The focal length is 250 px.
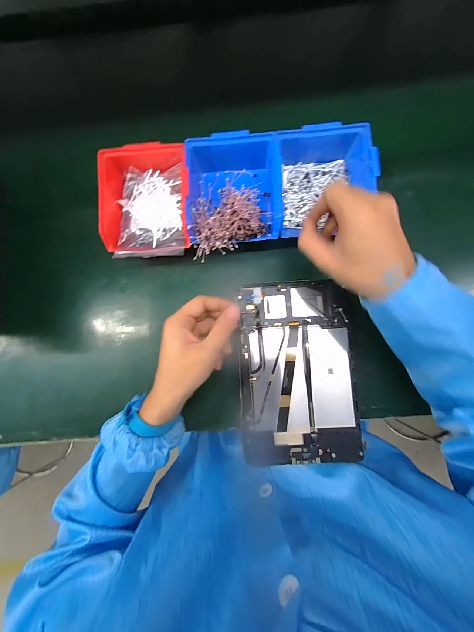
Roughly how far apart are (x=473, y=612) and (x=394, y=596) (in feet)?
0.177

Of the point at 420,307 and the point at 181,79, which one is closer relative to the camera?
the point at 420,307

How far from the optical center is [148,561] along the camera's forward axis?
0.244 meters

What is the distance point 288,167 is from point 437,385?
351mm

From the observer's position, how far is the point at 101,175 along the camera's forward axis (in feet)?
1.090

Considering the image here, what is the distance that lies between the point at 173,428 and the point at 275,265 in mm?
258

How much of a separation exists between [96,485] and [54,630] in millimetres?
108

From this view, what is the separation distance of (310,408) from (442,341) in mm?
170

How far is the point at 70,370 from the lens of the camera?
0.420 m

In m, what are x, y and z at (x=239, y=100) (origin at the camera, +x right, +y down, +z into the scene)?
(0.008, -0.688, 0.782)

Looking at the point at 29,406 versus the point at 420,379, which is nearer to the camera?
the point at 420,379

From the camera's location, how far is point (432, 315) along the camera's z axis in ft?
0.755

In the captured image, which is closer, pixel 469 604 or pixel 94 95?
pixel 469 604

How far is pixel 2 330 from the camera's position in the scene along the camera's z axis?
0.376 m

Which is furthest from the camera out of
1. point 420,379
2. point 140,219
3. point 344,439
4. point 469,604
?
point 140,219

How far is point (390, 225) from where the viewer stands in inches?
8.46

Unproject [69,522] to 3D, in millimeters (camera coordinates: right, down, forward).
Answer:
(-193, 237, 282)

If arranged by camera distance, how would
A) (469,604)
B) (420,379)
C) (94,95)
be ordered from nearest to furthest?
(469,604)
(420,379)
(94,95)

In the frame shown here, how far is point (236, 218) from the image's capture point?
0.344 metres

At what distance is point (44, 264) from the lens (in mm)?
455

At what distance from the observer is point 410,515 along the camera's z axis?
0.812 ft

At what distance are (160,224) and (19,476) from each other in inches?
51.94

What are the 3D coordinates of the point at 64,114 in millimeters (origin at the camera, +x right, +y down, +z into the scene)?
(-421, -492, 598)
